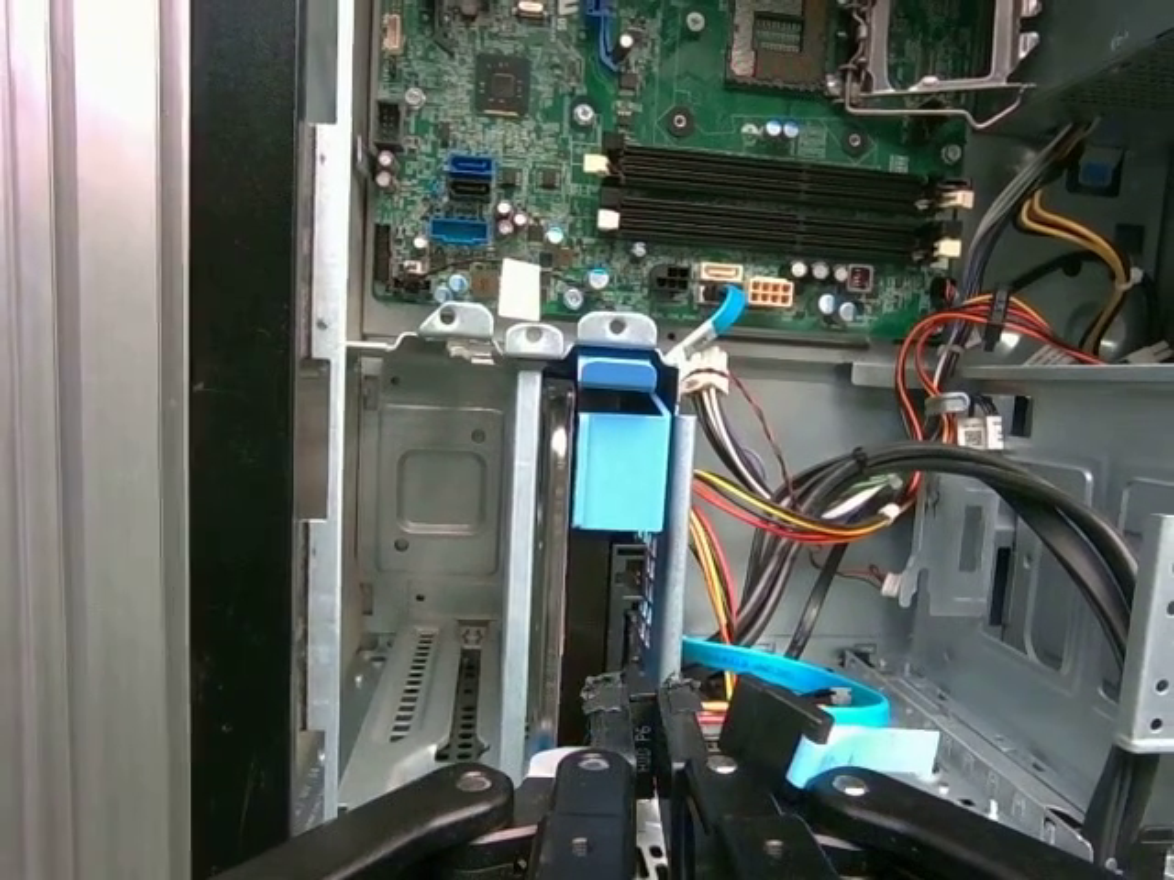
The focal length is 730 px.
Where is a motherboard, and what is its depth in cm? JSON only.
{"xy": [606, 154], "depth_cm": 27.4}
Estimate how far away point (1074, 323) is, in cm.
33.2
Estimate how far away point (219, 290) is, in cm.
13.1
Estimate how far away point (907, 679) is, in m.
0.322
